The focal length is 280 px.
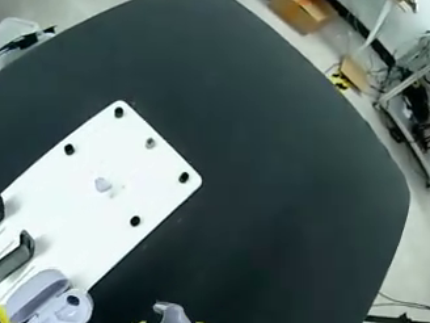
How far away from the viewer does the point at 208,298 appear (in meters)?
0.30

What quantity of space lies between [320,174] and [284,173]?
7.6 cm

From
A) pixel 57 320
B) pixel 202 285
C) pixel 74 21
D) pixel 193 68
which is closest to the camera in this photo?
pixel 57 320

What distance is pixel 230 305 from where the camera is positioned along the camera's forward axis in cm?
30.6

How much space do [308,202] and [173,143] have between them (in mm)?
217

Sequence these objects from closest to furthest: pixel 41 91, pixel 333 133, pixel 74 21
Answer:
pixel 41 91 → pixel 333 133 → pixel 74 21

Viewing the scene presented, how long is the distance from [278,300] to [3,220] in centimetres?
36.5

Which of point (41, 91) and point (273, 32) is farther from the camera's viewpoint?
point (273, 32)

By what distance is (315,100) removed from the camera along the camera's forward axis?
499 millimetres

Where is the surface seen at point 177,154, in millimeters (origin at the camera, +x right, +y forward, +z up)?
(-47, 350, 9)

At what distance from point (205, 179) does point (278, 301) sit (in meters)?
0.19

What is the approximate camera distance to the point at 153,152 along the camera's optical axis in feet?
1.12

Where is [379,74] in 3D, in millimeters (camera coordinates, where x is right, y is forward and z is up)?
(1565, 2215, 898)

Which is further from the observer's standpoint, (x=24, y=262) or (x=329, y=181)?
(x=329, y=181)

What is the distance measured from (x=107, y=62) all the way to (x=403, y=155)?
7.373ft

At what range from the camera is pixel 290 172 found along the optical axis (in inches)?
16.15

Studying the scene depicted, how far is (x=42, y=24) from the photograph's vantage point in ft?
4.25

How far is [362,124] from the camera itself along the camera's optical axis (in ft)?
1.75

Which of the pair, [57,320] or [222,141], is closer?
[57,320]

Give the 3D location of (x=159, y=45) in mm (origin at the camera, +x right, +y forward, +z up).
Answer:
(-84, 429, 197)

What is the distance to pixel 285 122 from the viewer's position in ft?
1.46

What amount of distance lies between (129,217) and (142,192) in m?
0.03

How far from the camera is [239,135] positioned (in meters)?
0.40
